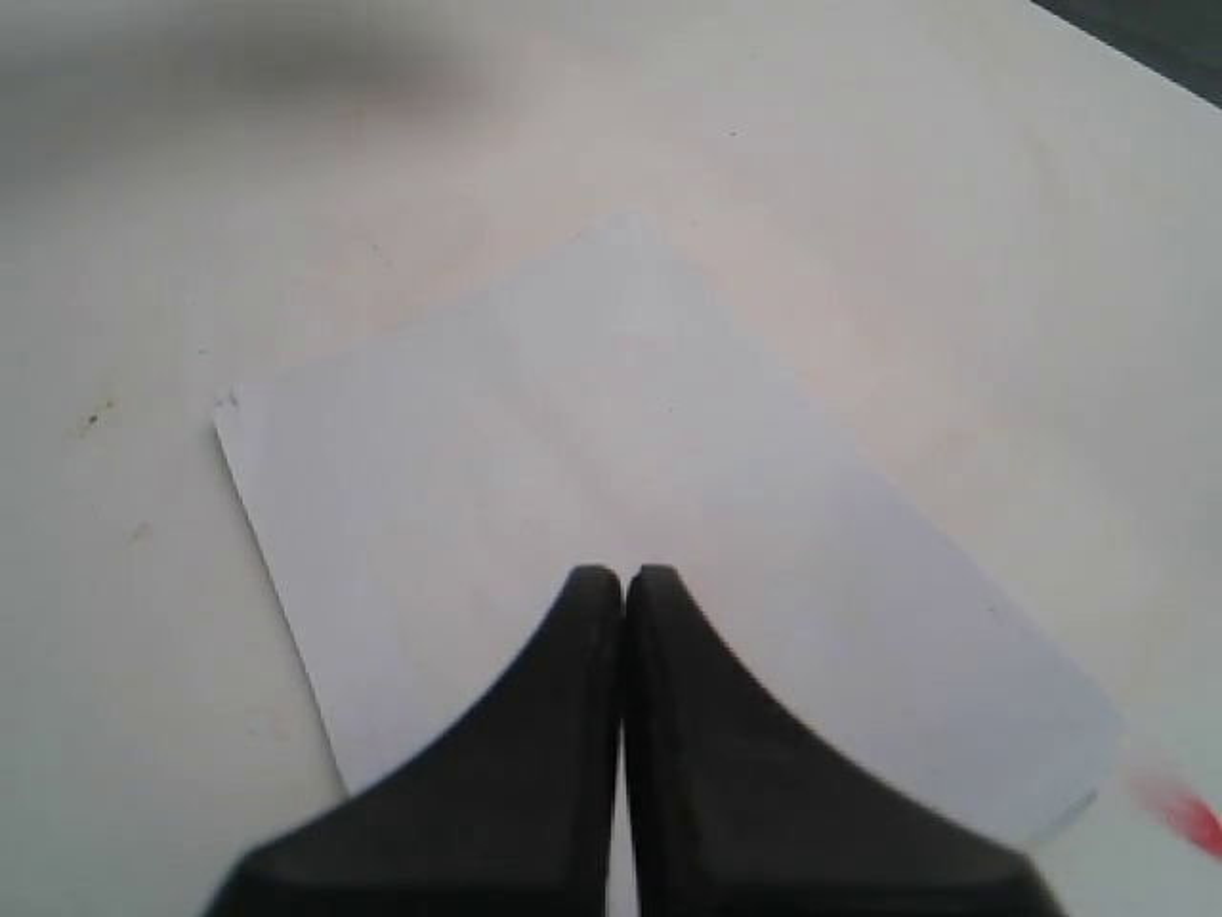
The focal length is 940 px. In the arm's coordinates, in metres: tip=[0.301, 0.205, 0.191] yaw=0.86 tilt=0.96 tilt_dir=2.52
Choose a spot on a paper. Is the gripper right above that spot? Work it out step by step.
Paper: at (579, 411)
Spot straight below the gripper: (674, 906)
Gap right in the picture ≈ -0.035 m
Gap up in the picture ≈ 0.186 m
Picture right, in the arm's axes = (cos(yaw), sin(yaw)) = (cos(0.86), sin(0.86)) = (0.652, 0.758)
Picture up, in the arm's axes = (-sin(yaw), cos(yaw)) = (-0.758, 0.652)
Move = gap right * picture right + gap up * picture up = -0.035 * (0.652, 0.758) + 0.186 * (-0.758, 0.652) = (-0.164, 0.095) m
Target = tip + move = (0.301, 0.205) + (-0.164, 0.095) = (0.137, 0.300) m
Distance to move = sqrt((-0.164)^2 + 0.095^2) = 0.190 m
Lined up (within 0.02 m)? 0.190 >= 0.02, so no
